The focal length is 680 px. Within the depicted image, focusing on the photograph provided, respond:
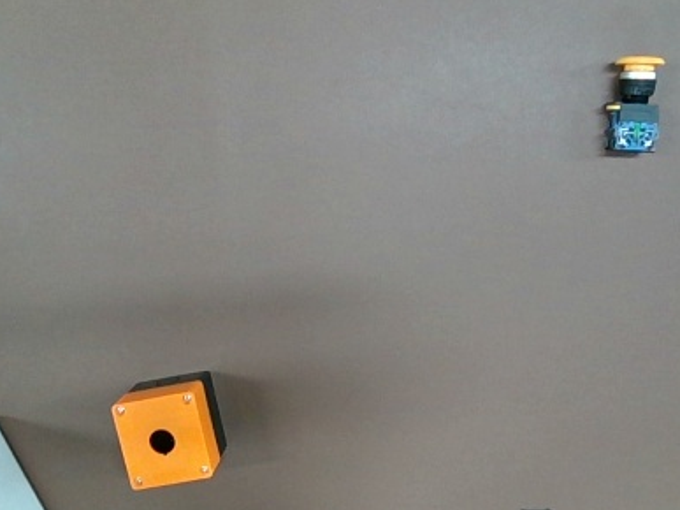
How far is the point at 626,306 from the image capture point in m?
0.600

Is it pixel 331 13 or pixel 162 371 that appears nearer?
pixel 331 13

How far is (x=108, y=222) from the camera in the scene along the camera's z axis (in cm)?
61.6

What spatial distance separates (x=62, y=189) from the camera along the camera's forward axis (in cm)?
61.4

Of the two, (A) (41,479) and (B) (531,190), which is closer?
(B) (531,190)

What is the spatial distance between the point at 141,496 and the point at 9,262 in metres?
0.250

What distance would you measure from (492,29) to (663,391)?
14.15 inches

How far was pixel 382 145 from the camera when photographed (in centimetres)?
59.5

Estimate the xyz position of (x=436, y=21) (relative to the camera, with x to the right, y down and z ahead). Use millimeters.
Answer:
(82, -197, 579)

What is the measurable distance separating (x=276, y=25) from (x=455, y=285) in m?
0.273

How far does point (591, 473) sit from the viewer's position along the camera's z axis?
2.040ft

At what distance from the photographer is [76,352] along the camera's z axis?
24.88 inches

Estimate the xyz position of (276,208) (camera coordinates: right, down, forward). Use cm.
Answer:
(-5.5, -4.1, 60.6)

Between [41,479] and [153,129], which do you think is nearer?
[153,129]

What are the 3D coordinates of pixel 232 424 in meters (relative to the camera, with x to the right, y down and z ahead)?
(-0.100, 0.159, 0.633)

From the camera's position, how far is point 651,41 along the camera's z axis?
22.48 inches

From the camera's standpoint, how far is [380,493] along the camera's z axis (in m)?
0.635

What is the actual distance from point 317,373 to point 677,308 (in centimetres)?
33.1

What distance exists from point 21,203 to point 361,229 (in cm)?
30.4

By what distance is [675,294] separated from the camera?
0.597 metres

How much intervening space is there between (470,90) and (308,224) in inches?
7.15
